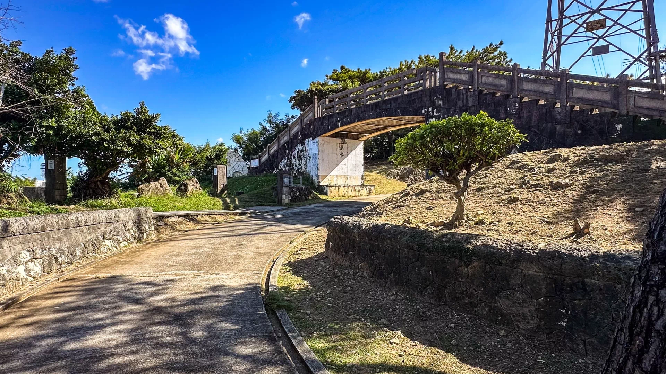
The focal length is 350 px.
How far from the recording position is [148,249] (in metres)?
8.18

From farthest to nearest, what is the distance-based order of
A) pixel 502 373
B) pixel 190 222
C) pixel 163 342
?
pixel 190 222 > pixel 163 342 > pixel 502 373

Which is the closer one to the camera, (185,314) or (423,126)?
(185,314)

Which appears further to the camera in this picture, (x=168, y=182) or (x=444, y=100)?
(x=168, y=182)

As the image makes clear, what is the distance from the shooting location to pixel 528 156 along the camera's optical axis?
8516 mm

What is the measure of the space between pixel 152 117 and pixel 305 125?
11087 millimetres

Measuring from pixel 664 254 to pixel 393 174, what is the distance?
985 inches

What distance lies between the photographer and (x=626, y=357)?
1615 millimetres

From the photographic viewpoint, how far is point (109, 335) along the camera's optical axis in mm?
3875

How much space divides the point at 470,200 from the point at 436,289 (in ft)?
11.1

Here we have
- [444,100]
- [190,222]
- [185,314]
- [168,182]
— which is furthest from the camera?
[168,182]

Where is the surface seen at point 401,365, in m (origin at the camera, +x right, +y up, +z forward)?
(0.61, -1.61, 3.12)

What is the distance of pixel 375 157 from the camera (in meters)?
33.6

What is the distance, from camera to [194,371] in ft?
10.2

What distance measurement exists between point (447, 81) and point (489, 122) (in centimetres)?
896

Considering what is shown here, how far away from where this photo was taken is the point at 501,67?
10992 millimetres

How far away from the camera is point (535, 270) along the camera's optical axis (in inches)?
129

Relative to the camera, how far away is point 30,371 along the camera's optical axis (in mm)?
3150

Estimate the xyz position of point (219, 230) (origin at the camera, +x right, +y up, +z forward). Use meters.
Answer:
(-3.36, -1.28, 10.27)

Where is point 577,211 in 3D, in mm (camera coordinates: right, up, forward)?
(3548, -355, 5047)

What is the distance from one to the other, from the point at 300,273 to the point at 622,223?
15.5 ft

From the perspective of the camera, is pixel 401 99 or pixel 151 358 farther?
pixel 401 99

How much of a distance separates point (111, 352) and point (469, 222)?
4.95 meters
